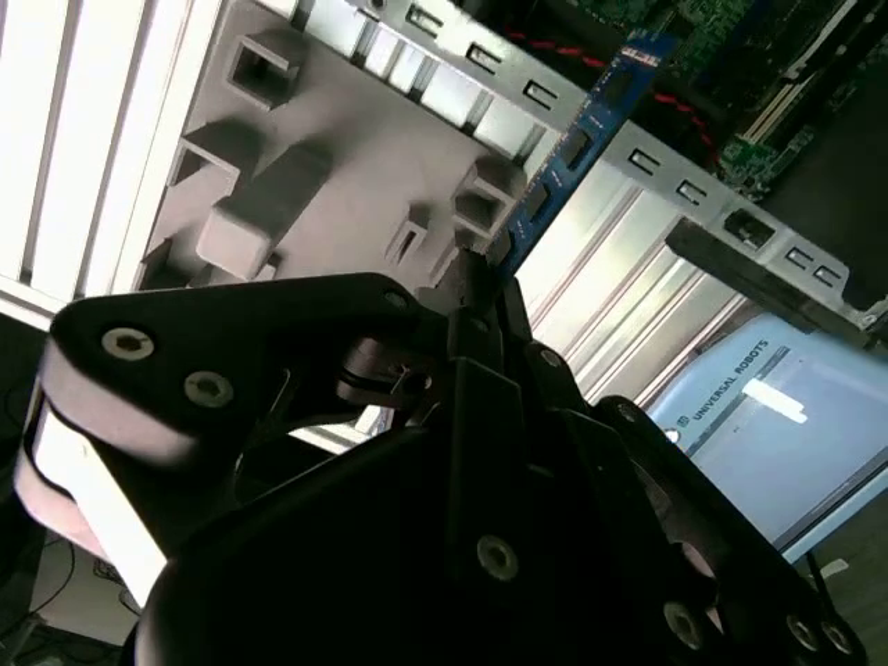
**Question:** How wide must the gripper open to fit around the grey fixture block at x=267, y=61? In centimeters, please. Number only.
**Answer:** 4.0

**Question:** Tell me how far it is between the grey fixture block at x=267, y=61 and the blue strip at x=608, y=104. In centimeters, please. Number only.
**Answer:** 25.0

